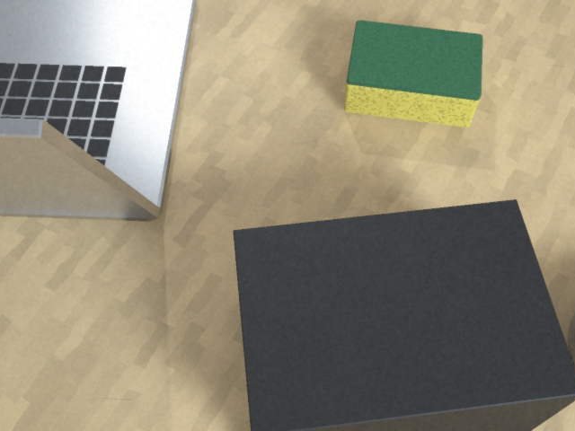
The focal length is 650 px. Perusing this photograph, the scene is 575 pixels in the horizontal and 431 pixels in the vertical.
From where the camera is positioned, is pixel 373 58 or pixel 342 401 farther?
pixel 373 58

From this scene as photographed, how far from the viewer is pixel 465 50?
20.54 inches

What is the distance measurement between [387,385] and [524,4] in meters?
0.42

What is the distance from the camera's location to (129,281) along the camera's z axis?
1.535ft

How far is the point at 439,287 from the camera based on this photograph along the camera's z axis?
365 millimetres

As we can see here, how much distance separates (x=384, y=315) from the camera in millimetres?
358

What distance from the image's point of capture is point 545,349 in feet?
1.14

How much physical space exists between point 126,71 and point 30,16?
0.11m

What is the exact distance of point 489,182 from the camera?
50.7cm

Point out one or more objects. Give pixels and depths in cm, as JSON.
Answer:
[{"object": "sponge", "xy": [414, 74], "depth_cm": 51.0}]

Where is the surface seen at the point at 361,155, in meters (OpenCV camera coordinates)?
(0.059, -0.048, 0.521)

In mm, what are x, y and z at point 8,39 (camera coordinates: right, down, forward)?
(-243, -154, 571)

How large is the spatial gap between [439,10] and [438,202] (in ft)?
0.68

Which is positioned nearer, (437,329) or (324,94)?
(437,329)

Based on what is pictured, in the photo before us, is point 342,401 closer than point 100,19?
Yes

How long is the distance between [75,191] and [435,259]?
21.4 centimetres

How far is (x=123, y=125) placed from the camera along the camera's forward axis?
20.59 inches

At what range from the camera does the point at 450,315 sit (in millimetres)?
357
